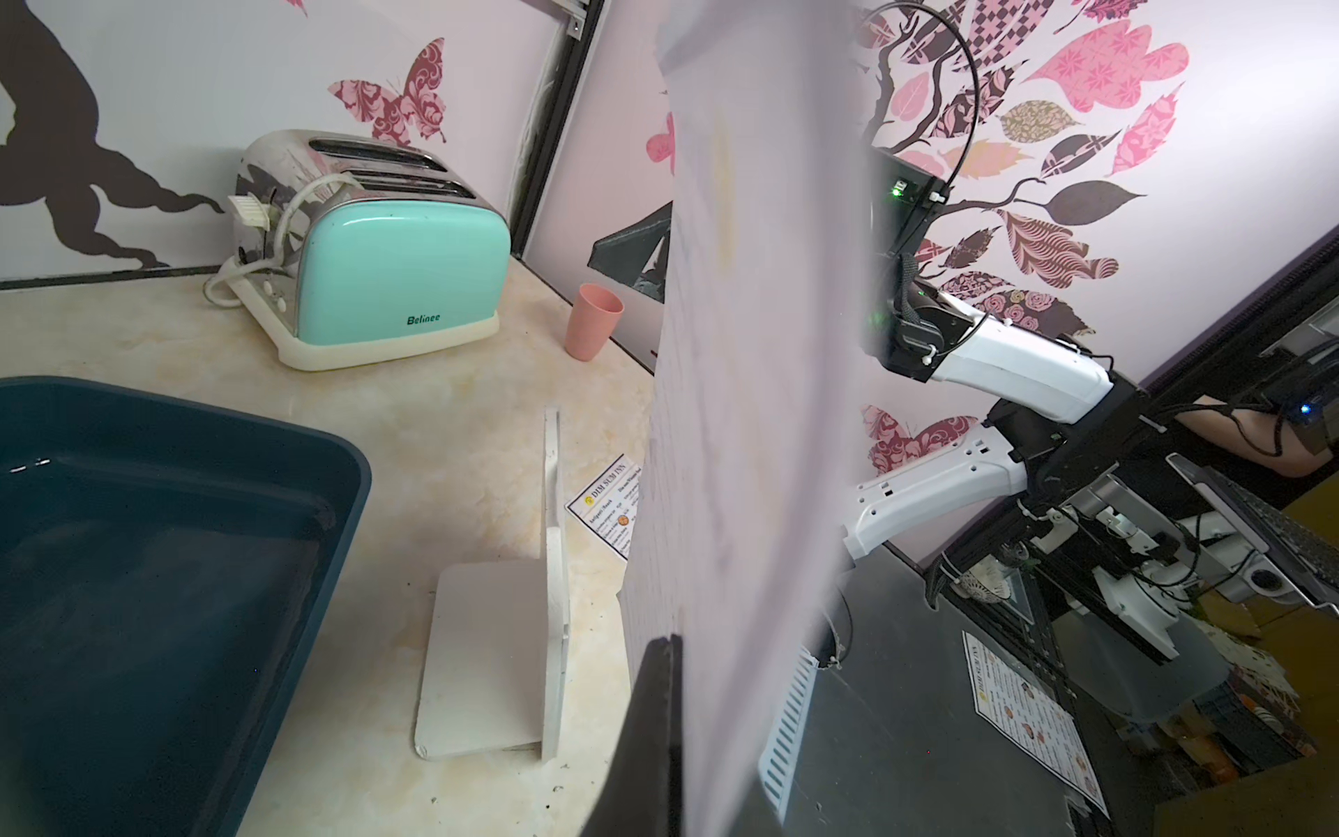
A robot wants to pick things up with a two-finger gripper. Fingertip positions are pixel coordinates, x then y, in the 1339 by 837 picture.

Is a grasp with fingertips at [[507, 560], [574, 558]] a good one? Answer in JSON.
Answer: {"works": true}

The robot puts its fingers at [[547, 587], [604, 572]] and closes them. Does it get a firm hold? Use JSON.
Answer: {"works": false, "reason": "finger_hits_object"}

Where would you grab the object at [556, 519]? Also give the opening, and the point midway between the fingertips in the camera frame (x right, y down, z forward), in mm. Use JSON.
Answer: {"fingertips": [[510, 549], [568, 535]], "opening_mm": 41, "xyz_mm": [-87, 86, 304]}

